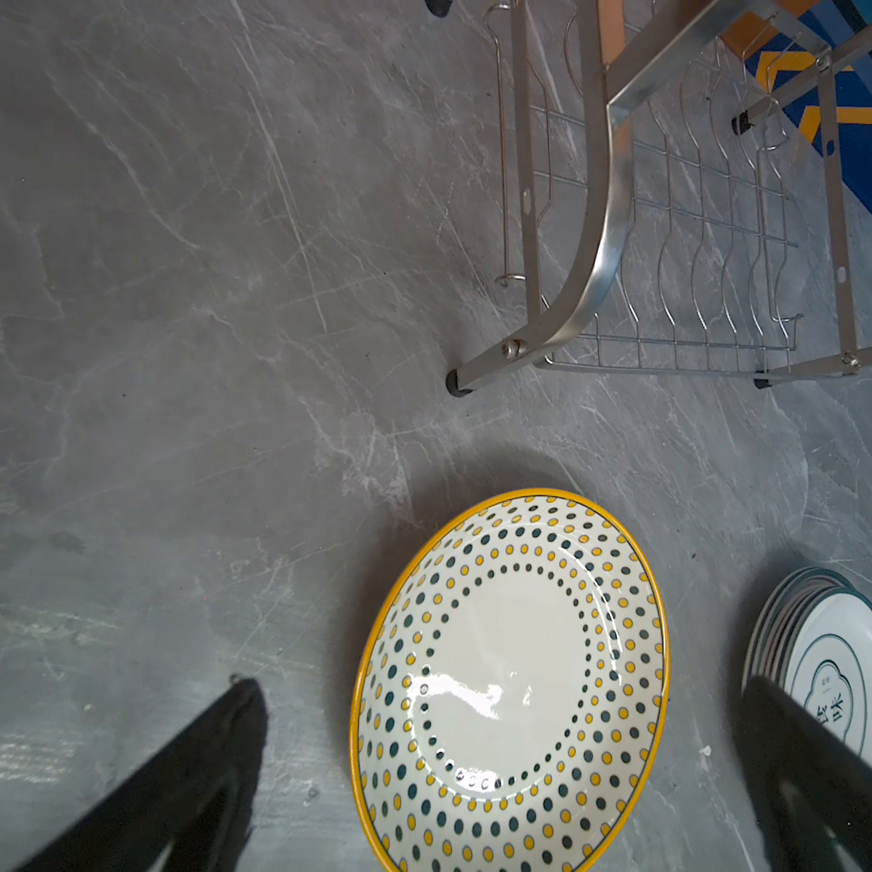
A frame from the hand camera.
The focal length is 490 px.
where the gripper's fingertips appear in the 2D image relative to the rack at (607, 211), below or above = below
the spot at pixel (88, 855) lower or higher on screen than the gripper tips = lower
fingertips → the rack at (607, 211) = 5.9 inches
